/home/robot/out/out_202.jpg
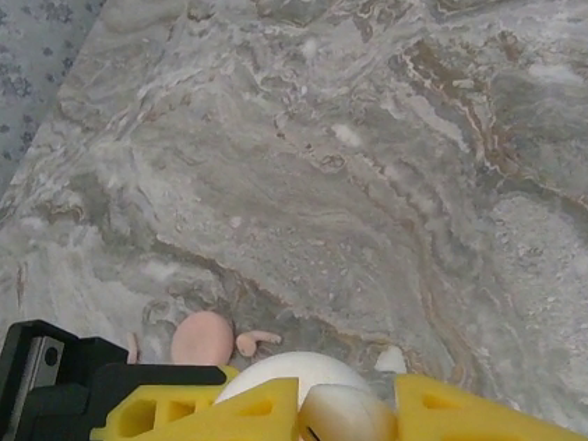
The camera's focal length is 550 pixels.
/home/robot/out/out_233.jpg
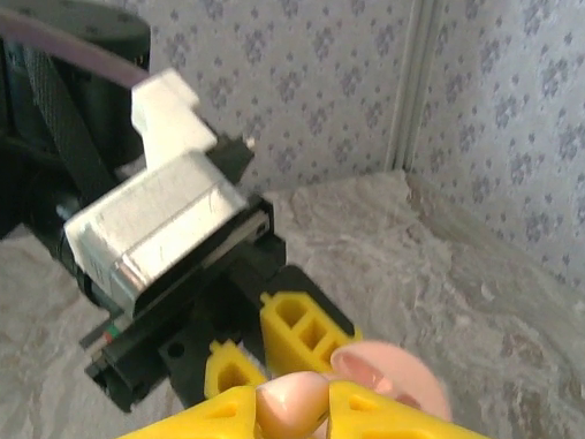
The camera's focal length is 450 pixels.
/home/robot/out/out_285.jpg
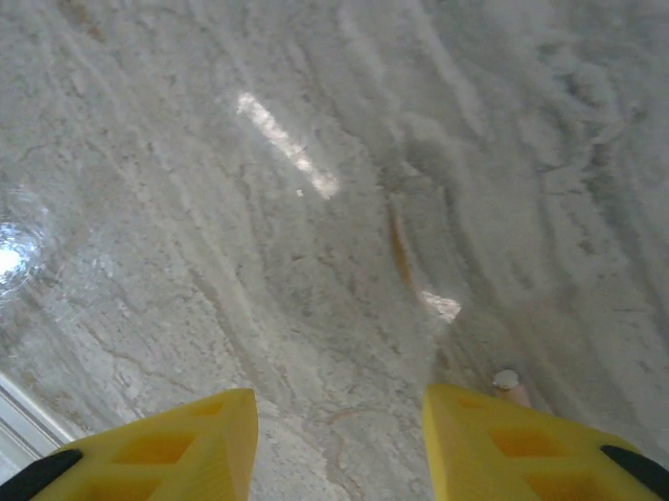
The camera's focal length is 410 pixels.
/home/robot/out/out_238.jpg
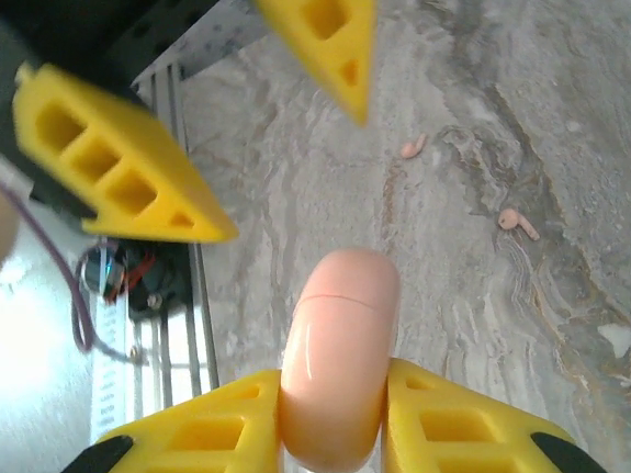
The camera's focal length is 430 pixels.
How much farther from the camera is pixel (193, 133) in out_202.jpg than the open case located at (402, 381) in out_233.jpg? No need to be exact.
37 cm
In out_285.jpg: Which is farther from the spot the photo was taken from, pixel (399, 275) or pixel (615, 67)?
Pixel (399, 275)
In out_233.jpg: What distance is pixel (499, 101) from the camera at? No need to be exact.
Around 68 cm
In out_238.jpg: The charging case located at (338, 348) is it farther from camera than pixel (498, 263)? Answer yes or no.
No
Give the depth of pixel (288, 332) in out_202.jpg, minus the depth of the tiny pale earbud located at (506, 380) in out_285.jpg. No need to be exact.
30 cm
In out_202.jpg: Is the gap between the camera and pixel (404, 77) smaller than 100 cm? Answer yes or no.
Yes
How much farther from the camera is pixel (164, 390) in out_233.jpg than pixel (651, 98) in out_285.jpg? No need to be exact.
37 cm
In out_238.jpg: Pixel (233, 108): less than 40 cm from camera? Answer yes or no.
No
